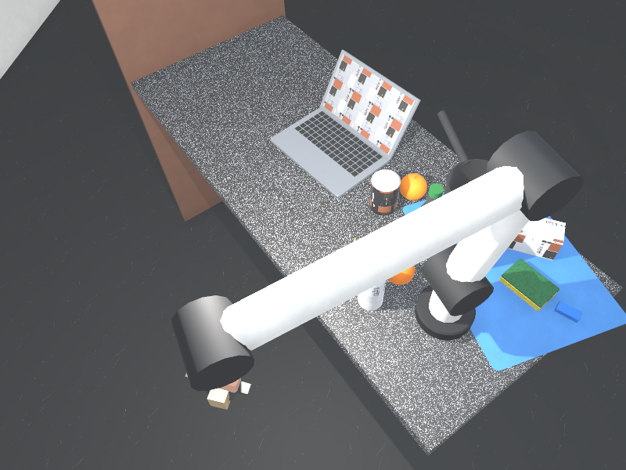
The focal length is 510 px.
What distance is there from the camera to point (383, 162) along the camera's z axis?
1.441m

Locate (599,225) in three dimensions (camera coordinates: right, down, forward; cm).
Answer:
(126.6, -4.0, 224.3)

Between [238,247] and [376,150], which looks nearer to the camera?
[376,150]

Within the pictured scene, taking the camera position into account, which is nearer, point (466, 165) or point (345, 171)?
point (466, 165)

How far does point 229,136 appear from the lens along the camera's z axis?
1.542 metres

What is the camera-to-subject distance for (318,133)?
4.979ft

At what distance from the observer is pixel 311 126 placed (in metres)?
1.534

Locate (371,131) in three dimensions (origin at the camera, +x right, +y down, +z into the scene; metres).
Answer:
(0.169, -0.299, 1.470)

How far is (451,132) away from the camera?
135.6cm

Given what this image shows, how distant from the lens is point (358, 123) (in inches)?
58.83

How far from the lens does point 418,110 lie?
106.60 inches

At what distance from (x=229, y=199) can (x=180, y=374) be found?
0.869 metres

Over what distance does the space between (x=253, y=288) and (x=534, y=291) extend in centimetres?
123.1

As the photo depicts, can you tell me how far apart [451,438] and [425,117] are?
1.617m

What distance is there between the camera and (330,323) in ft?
3.866

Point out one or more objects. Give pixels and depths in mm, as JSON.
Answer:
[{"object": "sponge", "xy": [529, 284], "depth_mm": 1185}, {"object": "block", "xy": [219, 398], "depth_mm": 963}, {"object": "can", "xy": [384, 192], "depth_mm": 1262}]

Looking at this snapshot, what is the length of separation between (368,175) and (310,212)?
0.672 feet

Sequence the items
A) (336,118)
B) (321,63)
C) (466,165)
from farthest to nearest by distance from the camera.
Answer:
(321,63) > (336,118) > (466,165)
